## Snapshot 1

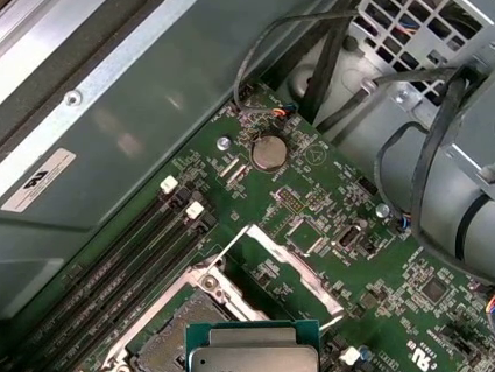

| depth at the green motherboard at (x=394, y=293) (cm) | 27 |
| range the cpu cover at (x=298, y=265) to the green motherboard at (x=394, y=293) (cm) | 6 |
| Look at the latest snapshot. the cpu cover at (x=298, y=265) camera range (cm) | 27 |
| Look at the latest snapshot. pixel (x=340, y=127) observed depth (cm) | 29 |
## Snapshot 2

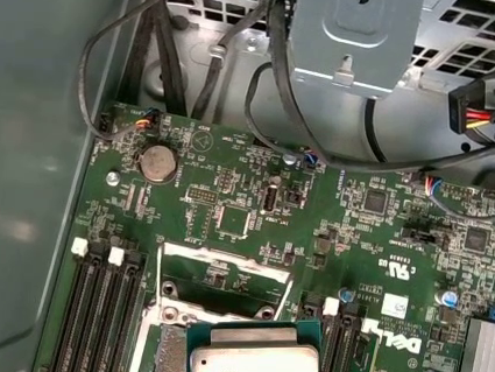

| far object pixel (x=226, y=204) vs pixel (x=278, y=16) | pixel (x=226, y=204) |
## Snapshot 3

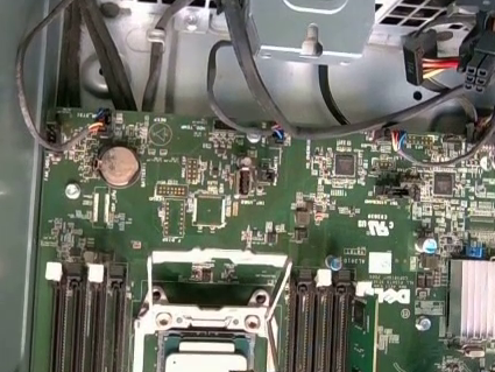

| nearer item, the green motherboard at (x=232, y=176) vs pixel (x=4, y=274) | pixel (x=4, y=274) |
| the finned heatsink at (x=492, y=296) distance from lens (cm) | 26 |
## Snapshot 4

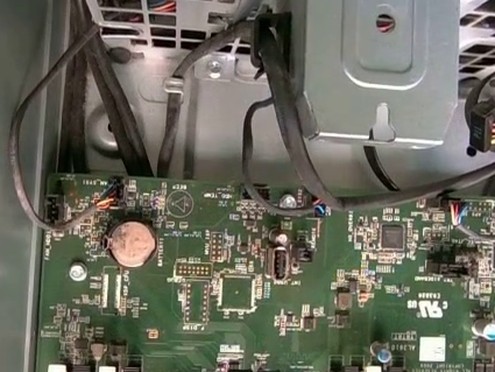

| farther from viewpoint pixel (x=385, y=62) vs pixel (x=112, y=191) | pixel (x=112, y=191) |
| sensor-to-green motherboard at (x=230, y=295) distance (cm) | 21 |
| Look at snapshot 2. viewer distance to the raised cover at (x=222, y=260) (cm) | 26 |
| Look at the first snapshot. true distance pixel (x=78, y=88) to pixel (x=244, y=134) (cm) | 16 |
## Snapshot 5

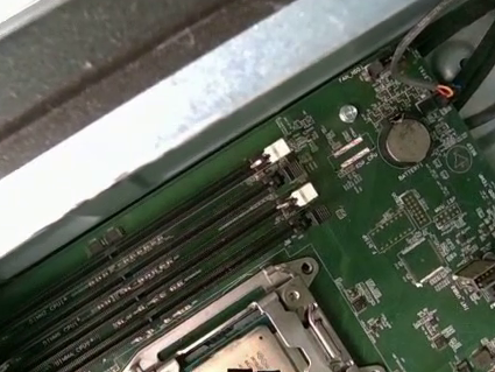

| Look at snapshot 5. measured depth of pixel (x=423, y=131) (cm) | 21 |
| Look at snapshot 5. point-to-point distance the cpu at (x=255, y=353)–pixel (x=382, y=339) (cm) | 6 |
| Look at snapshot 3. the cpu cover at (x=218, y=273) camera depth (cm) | 25 |
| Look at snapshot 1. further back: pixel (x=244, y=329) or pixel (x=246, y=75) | pixel (x=246, y=75) |
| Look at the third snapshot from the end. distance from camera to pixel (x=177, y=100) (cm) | 26 |
